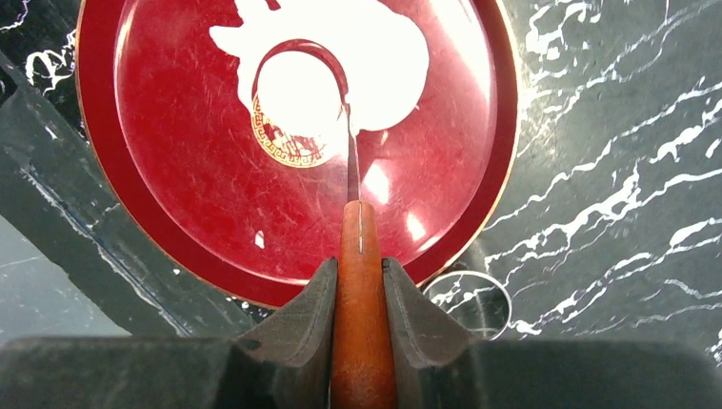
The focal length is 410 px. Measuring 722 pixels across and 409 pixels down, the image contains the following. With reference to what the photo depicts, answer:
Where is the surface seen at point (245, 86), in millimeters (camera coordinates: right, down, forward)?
(-82, -84, 295)

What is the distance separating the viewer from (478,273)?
33.2 centimetres

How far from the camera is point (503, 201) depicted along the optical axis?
0.31m

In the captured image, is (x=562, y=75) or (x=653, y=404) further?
(x=562, y=75)

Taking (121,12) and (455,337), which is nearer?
(455,337)

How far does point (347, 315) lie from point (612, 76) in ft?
0.85

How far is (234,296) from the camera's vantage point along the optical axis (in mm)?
346

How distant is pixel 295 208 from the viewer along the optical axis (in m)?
0.33

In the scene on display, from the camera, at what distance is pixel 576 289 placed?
32.7 centimetres

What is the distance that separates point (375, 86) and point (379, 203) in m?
0.09

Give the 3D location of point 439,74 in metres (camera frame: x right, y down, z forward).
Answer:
(0.053, -0.086, 0.275)

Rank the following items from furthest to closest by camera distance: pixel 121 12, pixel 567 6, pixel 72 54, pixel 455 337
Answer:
pixel 72 54
pixel 121 12
pixel 567 6
pixel 455 337

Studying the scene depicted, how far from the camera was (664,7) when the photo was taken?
0.25 meters

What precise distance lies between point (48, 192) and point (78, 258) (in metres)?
0.07

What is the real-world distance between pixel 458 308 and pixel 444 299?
15 millimetres

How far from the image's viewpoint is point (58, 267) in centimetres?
38.4

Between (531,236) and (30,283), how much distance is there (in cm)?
45.9

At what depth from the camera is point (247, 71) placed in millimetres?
291

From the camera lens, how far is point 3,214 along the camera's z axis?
0.37 metres

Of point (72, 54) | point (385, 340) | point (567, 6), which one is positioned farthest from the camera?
point (72, 54)

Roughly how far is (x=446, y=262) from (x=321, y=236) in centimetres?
10.1

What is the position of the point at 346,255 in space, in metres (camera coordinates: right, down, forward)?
(-0.005, 0.017, 0.137)

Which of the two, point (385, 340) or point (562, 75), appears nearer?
point (385, 340)
